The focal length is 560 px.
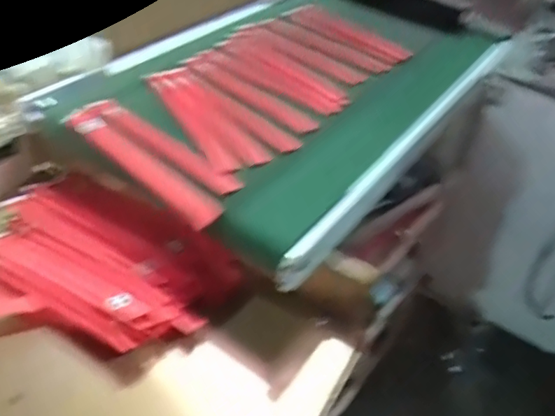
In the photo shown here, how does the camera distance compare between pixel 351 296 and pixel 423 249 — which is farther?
pixel 423 249

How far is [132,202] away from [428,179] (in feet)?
1.615

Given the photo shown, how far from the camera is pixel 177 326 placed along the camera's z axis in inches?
23.32

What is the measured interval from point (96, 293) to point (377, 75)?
0.546m

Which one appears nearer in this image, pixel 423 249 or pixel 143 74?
pixel 143 74

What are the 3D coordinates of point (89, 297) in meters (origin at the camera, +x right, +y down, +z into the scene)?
(-0.200, 0.095, 0.600)

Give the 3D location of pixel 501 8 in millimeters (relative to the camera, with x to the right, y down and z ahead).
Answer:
(429, -383, 1058)

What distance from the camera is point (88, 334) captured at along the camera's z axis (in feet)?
1.851

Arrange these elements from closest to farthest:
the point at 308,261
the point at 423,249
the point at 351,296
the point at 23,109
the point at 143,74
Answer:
1. the point at 308,261
2. the point at 351,296
3. the point at 23,109
4. the point at 143,74
5. the point at 423,249

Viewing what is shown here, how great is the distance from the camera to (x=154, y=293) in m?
0.608

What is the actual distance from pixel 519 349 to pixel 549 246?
21.6cm

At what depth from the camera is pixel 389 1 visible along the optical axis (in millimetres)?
1063

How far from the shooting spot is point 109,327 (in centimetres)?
56.3

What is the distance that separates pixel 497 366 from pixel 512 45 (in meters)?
0.641

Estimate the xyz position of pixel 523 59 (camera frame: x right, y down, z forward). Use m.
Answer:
(0.381, -0.229, 0.855)

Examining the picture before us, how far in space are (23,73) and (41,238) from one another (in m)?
0.531

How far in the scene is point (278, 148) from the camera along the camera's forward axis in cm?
68.6

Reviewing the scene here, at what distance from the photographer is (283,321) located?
0.645 metres

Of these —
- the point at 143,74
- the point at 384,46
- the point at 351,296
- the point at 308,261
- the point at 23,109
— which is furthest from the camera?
the point at 384,46

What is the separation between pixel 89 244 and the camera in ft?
2.159

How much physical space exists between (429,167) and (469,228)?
23.9 centimetres

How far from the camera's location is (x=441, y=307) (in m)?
1.172
